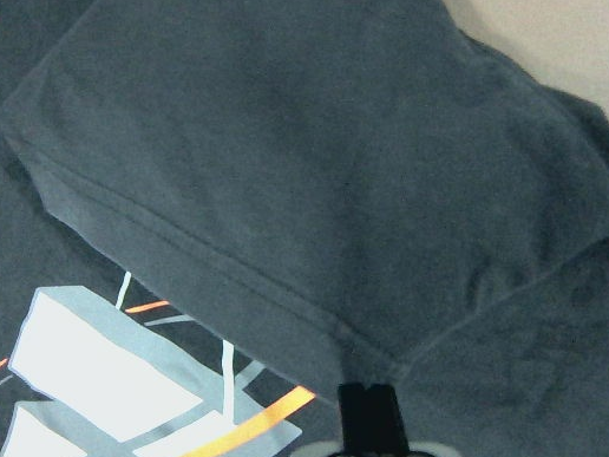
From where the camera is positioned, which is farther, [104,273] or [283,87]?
[104,273]

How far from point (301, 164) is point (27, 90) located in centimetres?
12.9

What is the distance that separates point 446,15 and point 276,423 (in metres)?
0.186

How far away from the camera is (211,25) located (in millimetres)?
216

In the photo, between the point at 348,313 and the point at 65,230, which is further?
the point at 65,230

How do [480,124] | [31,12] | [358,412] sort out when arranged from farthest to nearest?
[31,12] → [480,124] → [358,412]

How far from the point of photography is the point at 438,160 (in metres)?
0.197

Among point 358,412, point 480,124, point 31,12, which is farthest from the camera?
point 31,12

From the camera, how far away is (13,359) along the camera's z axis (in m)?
0.275

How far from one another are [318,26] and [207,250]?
0.096m

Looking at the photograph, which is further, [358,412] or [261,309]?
[261,309]

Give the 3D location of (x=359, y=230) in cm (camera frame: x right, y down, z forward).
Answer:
(2.0, 0.1, 19.9)

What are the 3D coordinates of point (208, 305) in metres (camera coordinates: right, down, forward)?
(-0.037, 0.030, 0.213)

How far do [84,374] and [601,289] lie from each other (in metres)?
0.229

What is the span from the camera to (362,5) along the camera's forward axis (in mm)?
206

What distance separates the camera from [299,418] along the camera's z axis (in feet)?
0.806

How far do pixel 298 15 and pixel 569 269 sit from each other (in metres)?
0.142

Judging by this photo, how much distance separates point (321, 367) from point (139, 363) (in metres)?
0.103

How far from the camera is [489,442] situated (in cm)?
21.4

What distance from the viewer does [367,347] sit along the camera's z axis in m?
0.192

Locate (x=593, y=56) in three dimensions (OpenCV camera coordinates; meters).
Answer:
(0.111, -0.066, 0.204)

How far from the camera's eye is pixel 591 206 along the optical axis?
0.606 feet

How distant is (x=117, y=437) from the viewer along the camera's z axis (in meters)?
0.267
